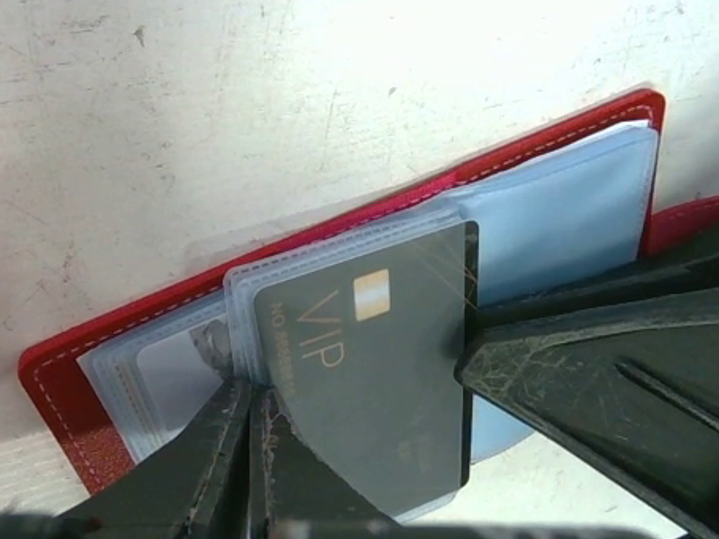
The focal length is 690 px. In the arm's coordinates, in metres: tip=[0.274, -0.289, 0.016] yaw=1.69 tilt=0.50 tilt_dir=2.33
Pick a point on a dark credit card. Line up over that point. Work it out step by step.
Dark credit card: at (362, 323)
Where the gripper would land: (230, 364)
Offset right in the picture ≈ 0.029 m
Offset up in the picture ≈ 0.010 m
Picture right, in the arm's axes = (cos(yaw), sin(yaw)) = (cos(1.69), sin(1.69)) = (-0.119, 0.993)
Picture up, in the arm's axes = (-sin(yaw), cos(yaw)) = (-0.993, -0.119)
Move = offset right · picture right + offset up · picture up = 0.029 · (-0.119, 0.993) + 0.010 · (-0.993, -0.119) = (-0.013, 0.028) m
Target = tip + move = (0.274, -0.289) + (-0.013, 0.028) = (0.261, -0.261) m
Distance to move = √((-0.013)² + 0.028²) = 0.031 m
Lined up before moving (within 0.02 m)? 0.031 ≥ 0.02, so no
